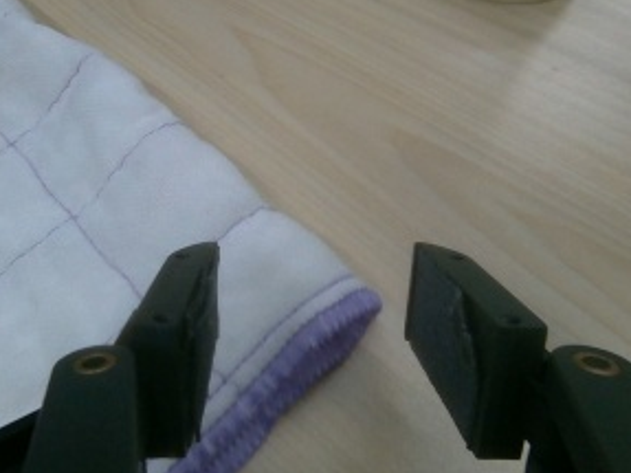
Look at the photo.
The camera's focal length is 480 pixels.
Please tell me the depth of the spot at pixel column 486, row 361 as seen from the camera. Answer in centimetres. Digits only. 7.4
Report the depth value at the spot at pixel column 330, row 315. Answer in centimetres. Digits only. 13.1
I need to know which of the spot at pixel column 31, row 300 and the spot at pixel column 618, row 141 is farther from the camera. spot at pixel column 618, row 141
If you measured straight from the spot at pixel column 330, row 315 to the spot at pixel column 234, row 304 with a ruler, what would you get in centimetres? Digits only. 2.9
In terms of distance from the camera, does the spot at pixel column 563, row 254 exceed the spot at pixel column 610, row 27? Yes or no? no
